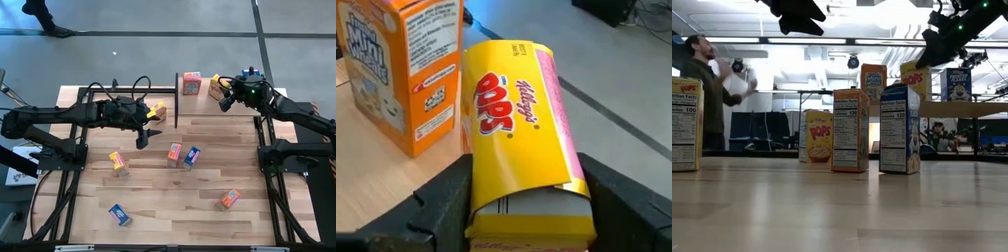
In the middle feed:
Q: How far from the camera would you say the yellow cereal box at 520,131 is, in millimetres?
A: ~93mm
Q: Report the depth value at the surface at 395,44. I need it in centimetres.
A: ~15.7cm
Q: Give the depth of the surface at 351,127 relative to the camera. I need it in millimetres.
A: ~240mm
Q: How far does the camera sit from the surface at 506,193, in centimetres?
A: ~8.2cm
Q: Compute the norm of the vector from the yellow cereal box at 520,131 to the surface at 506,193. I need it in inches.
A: ~0.8in
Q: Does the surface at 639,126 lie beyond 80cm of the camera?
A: yes
